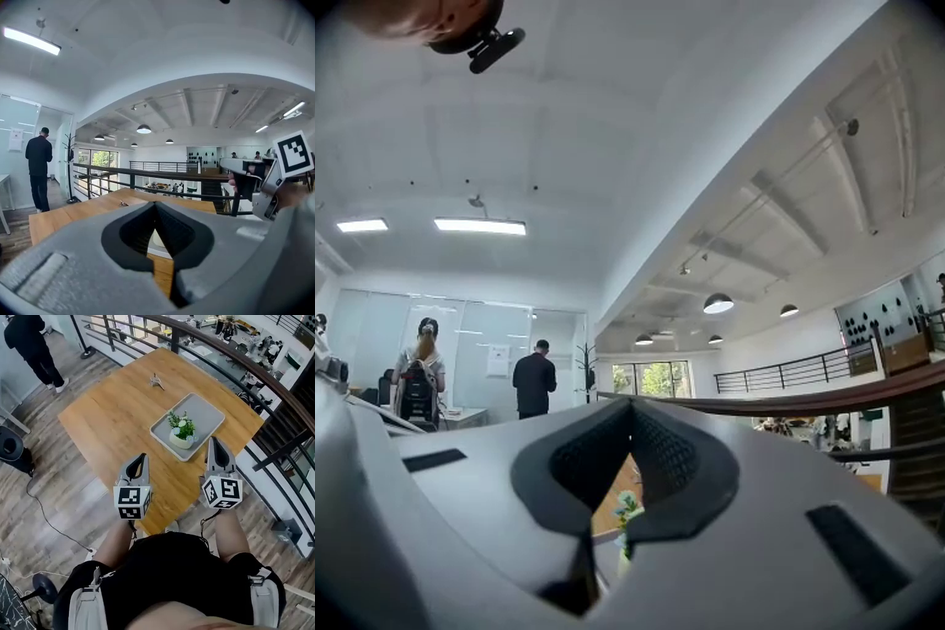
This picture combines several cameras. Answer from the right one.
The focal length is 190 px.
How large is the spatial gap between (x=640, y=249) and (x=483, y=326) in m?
2.727

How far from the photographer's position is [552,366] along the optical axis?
2.223 m

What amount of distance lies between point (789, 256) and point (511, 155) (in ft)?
20.700

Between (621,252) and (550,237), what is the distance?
1.653 m

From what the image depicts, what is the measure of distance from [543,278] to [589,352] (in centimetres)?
161.3

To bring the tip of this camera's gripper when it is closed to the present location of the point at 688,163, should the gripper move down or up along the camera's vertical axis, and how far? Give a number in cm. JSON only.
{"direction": "up", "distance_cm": 120.9}

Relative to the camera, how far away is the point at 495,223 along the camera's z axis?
179.6 cm

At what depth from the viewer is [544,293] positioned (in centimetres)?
315.8

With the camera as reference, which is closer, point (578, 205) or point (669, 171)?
point (669, 171)

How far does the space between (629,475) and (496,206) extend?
3.715m

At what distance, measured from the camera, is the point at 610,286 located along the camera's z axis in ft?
9.113

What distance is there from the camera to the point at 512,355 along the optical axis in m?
2.629

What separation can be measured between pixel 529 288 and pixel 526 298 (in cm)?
20.4

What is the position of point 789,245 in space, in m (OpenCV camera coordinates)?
(3.947, -1.705, 3.586)

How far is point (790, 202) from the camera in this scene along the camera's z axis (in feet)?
8.284

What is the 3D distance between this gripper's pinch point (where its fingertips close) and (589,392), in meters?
2.859

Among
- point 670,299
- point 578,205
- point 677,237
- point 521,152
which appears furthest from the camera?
point 670,299

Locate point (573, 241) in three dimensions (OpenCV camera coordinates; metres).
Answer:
(-1.073, -1.394, 3.338)

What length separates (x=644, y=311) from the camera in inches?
257.73

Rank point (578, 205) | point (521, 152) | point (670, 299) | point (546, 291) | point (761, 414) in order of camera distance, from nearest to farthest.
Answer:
point (761, 414) → point (521, 152) → point (578, 205) → point (546, 291) → point (670, 299)

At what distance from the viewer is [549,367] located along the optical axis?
217.9 centimetres

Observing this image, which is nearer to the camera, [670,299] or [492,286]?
[492,286]

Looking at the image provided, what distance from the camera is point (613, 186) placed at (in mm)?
2460

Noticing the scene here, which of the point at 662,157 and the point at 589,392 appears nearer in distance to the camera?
the point at 662,157

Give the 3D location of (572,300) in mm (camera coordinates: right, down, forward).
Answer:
(-1040, -255, 3300)

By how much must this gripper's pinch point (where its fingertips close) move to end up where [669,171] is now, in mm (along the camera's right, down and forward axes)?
(354, -1352, 1308)

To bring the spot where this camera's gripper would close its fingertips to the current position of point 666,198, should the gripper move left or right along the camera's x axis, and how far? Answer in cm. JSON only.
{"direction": "right", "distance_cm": 31.9}
